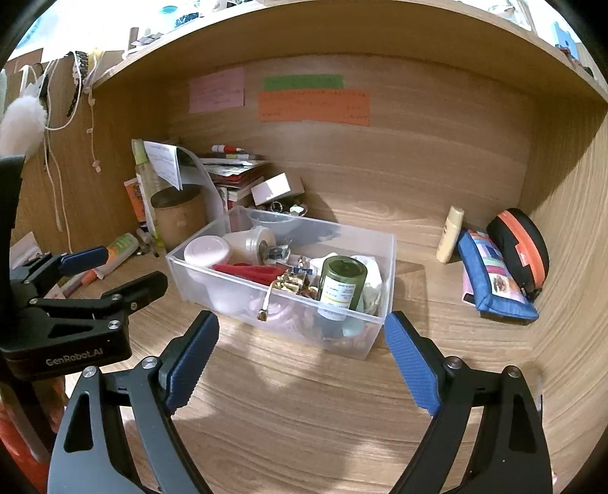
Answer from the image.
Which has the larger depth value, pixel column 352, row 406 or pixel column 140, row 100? pixel column 140, row 100
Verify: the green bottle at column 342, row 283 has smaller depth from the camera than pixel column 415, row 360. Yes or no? no
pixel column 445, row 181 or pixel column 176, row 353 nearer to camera pixel column 176, row 353
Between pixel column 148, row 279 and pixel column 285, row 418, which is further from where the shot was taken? pixel column 285, row 418
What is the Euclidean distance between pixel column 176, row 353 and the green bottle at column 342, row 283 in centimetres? 14.3 centimeters
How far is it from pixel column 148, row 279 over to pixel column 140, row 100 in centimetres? 48.7 centimeters
